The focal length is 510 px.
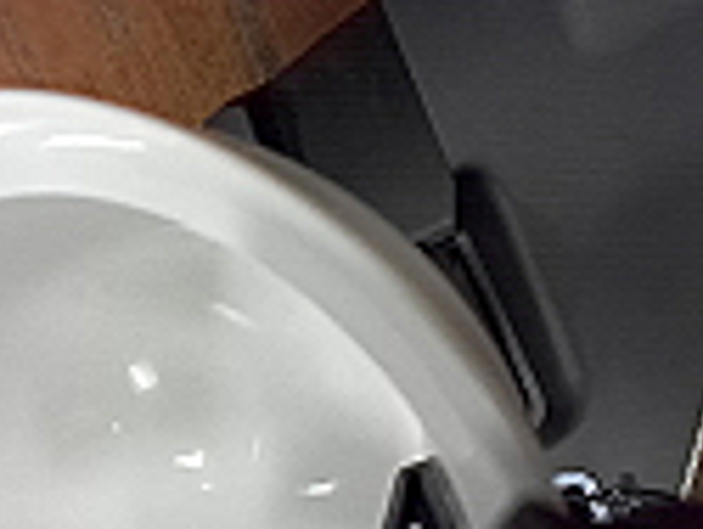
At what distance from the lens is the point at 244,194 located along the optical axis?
0.340 ft

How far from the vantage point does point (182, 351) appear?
0.163 meters

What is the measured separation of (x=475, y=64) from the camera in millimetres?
400

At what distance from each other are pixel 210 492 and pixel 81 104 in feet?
0.403

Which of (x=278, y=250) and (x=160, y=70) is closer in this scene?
(x=278, y=250)

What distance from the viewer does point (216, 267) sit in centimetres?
15.6

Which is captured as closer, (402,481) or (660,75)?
(402,481)

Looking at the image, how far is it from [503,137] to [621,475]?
0.919 feet

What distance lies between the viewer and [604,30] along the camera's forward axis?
349mm

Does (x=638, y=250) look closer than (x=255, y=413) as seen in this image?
No

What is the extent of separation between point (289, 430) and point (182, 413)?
0.112 feet

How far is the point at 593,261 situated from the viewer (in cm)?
37.0

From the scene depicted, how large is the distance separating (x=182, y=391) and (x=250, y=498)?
41mm

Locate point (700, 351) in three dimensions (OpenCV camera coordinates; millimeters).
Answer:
(246, 62, 342)

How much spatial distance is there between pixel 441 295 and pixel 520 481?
0.041 metres

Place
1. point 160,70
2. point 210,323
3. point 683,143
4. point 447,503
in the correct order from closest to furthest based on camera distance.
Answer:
point 447,503 → point 210,323 → point 683,143 → point 160,70

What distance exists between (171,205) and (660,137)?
0.350 m

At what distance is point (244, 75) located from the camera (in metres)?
0.858

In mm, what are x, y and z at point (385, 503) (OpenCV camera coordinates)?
(11, 74, 157)

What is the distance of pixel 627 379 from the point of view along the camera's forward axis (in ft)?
1.206

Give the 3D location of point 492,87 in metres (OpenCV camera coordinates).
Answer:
(0.112, -0.141, 0.396)

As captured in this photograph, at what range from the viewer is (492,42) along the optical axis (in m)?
0.391

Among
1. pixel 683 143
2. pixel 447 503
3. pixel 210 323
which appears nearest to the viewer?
pixel 447 503
